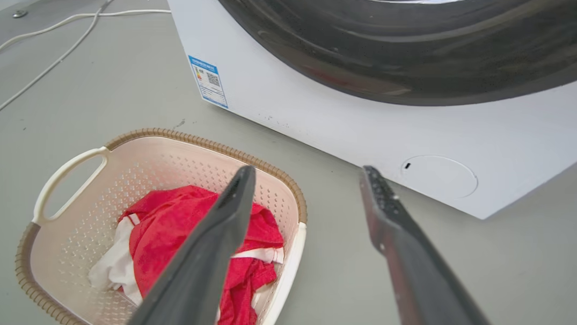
Looking through the camera, the round cover @ (439,177) is about 16.7 inches away.
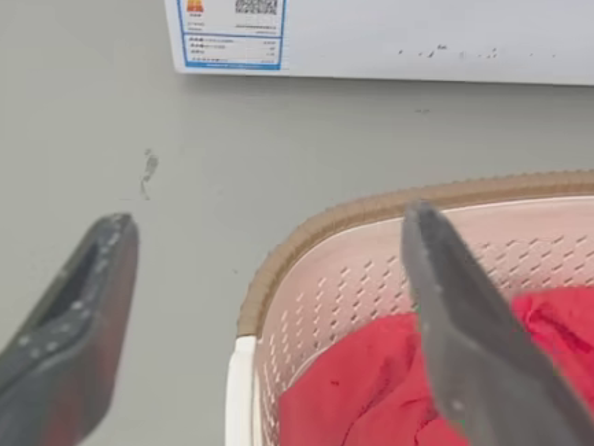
Looking through the camera, the point at (334,335) is about 15.6 inches away.
